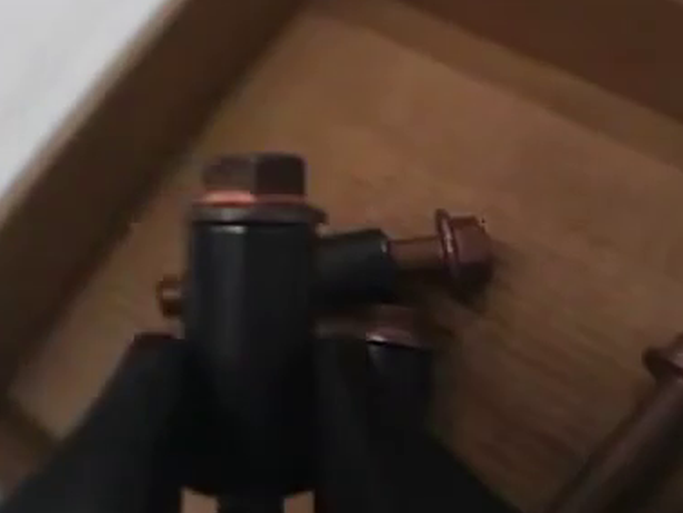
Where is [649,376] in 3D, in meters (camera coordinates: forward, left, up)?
(0.203, -0.065, -0.025)

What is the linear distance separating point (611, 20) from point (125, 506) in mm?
168

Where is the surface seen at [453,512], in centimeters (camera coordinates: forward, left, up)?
(8.1, -0.9, -2.2)

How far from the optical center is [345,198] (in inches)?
8.82

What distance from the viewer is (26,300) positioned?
0.203 m

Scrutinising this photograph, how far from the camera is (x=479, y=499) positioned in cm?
8.3

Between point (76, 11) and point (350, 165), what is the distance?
99 mm

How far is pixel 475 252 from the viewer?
20.5 centimetres

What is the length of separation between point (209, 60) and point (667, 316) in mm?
123

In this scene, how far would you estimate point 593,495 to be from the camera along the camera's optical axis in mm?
185

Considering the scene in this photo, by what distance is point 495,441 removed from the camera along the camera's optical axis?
20.2 cm

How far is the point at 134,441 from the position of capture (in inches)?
3.50

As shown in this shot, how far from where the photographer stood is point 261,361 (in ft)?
0.387

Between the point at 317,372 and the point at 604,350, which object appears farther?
the point at 604,350

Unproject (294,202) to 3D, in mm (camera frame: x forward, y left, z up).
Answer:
(126, 7, 8)

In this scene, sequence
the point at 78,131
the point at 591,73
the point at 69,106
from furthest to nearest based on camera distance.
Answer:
the point at 69,106 > the point at 591,73 > the point at 78,131

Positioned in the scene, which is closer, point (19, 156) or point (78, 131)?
point (78, 131)

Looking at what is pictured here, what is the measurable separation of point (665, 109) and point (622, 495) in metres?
0.089

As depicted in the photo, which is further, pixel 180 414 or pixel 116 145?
pixel 116 145

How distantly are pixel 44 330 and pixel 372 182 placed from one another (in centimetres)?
8.9

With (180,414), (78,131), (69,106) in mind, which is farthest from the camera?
(69,106)

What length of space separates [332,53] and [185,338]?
136 mm

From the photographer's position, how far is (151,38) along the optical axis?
0.200m
